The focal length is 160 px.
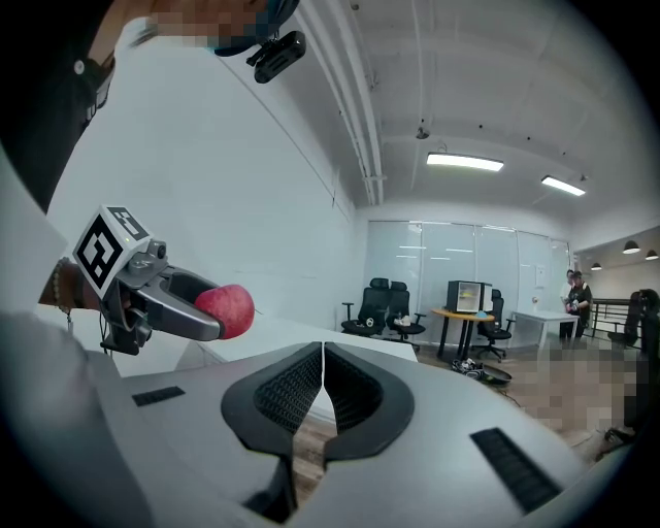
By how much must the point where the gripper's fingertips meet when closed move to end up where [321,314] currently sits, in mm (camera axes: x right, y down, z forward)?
(-101, 563, 1695)

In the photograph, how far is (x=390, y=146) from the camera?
2243 mm

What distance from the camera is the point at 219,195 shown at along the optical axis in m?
0.618

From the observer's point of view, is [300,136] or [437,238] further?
[437,238]

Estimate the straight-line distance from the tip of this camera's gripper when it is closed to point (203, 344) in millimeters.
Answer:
656

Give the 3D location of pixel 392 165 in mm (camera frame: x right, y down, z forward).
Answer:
(1236, -1931, 2691)

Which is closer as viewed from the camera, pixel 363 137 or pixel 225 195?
pixel 225 195

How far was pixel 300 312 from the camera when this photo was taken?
1379 mm

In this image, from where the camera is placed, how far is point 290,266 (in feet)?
3.944

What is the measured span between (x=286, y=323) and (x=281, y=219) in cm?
70.5

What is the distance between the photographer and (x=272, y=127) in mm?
830

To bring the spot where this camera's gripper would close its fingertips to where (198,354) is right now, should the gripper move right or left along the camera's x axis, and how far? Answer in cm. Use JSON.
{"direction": "left", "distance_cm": 55.3}

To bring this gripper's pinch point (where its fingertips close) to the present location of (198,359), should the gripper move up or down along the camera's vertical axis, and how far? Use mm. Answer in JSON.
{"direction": "down", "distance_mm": 359}

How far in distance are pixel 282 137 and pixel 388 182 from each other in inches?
101.98

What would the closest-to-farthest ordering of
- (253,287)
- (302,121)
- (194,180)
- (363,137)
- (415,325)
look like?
(194,180)
(253,287)
(302,121)
(363,137)
(415,325)

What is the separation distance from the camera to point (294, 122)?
3.344 ft

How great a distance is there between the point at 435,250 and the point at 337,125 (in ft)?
8.535

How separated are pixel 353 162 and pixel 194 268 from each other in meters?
2.837

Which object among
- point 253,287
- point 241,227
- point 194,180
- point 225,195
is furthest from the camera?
point 253,287

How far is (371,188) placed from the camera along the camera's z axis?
7.799 feet

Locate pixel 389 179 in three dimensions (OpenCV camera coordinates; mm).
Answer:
(1213, -1697, 2874)

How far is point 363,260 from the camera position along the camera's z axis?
2.891m

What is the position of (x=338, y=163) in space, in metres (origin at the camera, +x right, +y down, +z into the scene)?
(0.120, -1.400, 1.985)

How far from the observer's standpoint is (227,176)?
63.7cm

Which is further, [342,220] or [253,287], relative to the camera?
[342,220]

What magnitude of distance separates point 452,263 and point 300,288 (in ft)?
8.707

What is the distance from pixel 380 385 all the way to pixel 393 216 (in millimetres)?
3124
